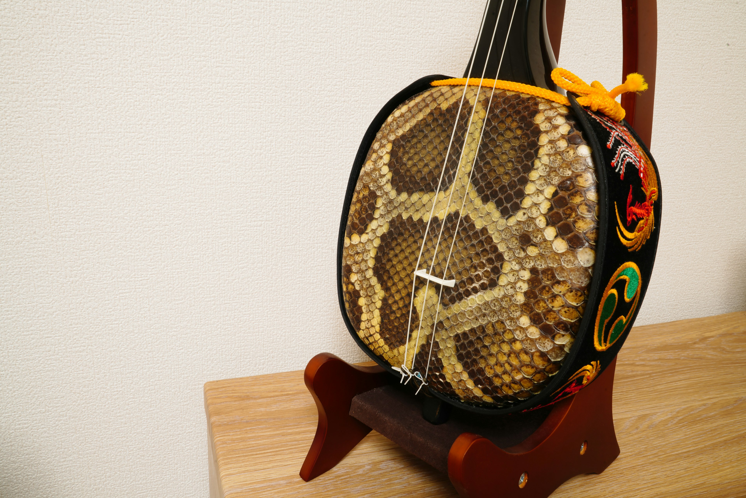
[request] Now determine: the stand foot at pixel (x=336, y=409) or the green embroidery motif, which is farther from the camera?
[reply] stand foot
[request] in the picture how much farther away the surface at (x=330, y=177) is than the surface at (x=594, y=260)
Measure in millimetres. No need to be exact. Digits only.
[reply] 216
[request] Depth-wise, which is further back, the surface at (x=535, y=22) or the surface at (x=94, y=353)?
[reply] surface at (x=94, y=353)
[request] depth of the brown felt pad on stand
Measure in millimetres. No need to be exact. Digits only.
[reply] 356
